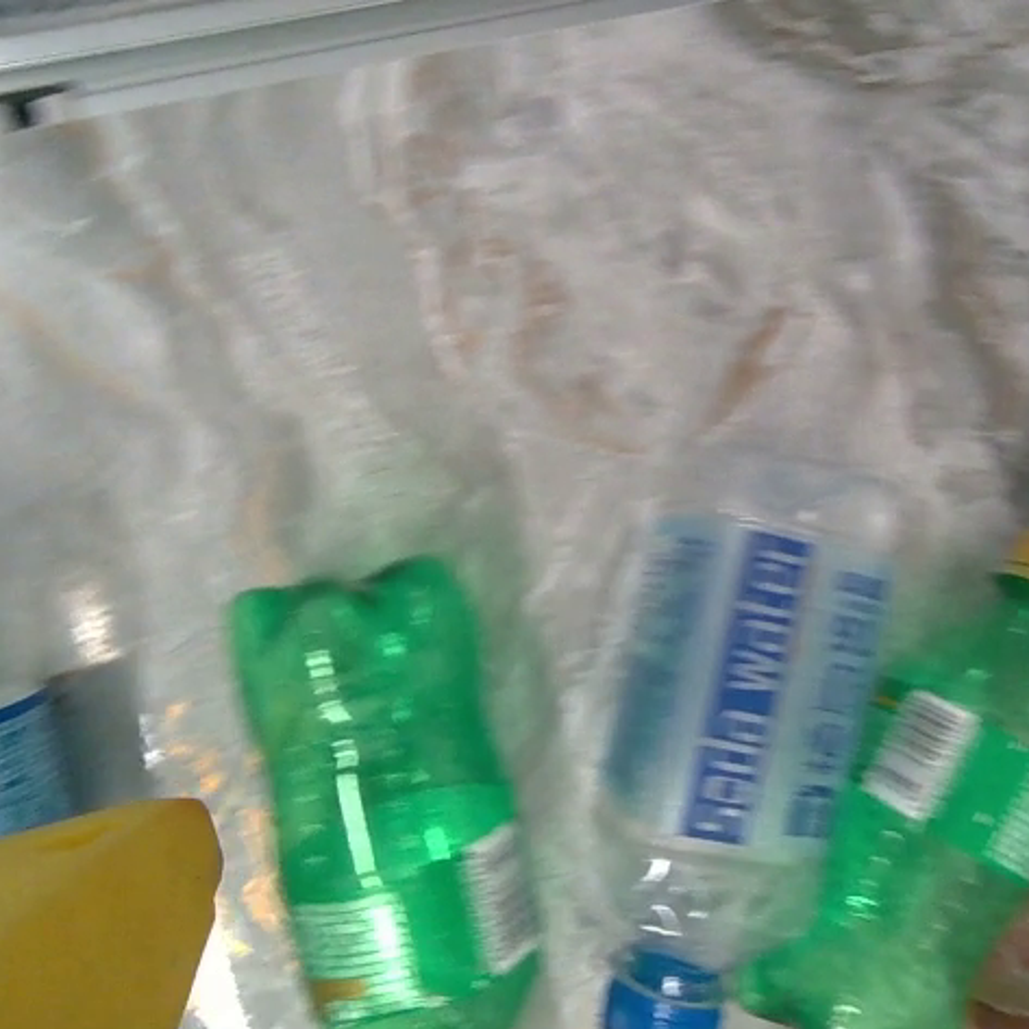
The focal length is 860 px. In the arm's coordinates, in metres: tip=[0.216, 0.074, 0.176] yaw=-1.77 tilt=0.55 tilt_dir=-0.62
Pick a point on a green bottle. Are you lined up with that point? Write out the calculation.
Green bottle: at (403, 860)
Going straight down, the gripper lands at: (505, 670)
Error right in the picture ≈ -0.028 m
Error up in the picture ≈ -0.034 m
Picture right, in the arm's axes = (cos(yaw), sin(yaw)) = (cos(-1.77), sin(-1.77)) = (-0.198, -0.980)
Picture up, in the arm's axes = (-sin(yaw), cos(yaw)) = (0.980, -0.198)
Move = error right · picture right + error up · picture up = -0.028 · (-0.198, -0.980) + (-0.034) · (0.980, -0.198) = (-0.028, 0.034) m
New position = tip + move = (0.216, 0.074) + (-0.028, 0.034) = (0.188, 0.108) m
Distance to move = √((-0.028)² + 0.034²) = 0.044 m
Lined up (within 0.02 m)? 0.044 ≥ 0.02, so no
